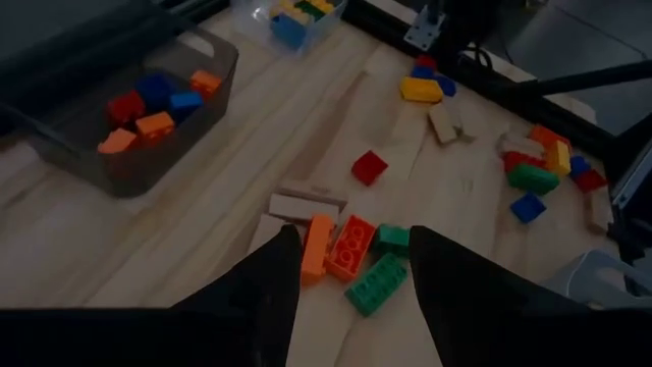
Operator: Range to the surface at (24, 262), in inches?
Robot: 10.6
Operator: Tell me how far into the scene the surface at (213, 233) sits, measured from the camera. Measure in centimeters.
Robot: 32.8
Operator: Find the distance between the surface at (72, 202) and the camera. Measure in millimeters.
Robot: 306
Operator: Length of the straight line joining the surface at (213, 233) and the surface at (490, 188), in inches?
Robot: 15.2
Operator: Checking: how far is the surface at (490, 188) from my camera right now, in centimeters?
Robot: 48.2
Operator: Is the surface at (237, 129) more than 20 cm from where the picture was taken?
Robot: Yes.
